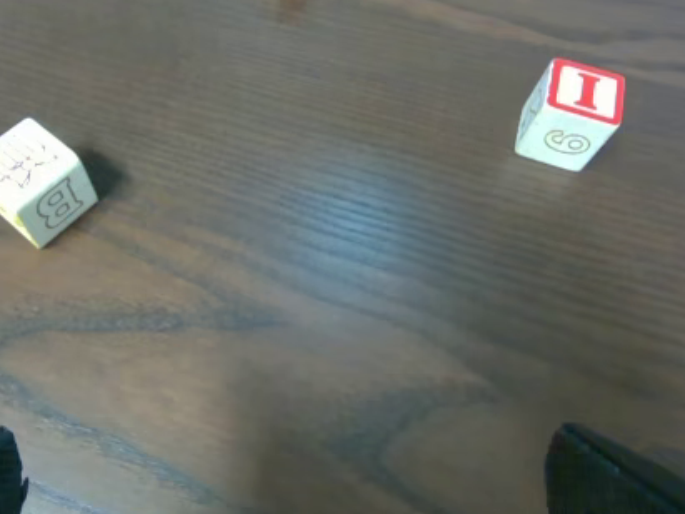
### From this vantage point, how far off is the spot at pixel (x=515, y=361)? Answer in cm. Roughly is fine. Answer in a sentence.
The camera sees the spot at pixel (x=515, y=361) at a depth of 20 centimetres.

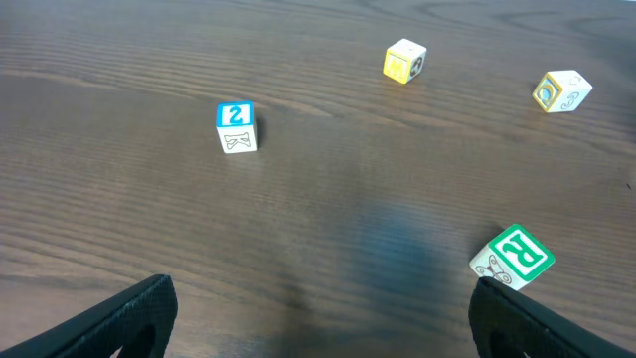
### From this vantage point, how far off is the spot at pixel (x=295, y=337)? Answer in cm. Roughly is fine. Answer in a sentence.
The camera sees the spot at pixel (x=295, y=337) at a depth of 19 centimetres.

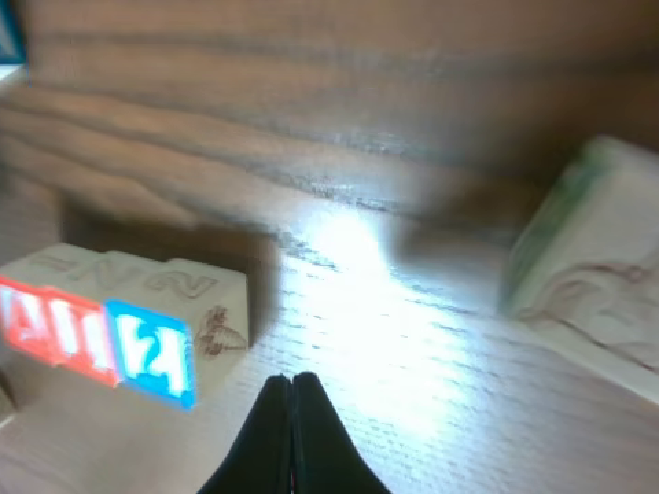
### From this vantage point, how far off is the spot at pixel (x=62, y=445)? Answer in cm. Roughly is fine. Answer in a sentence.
The camera sees the spot at pixel (x=62, y=445) at a depth of 23 centimetres.

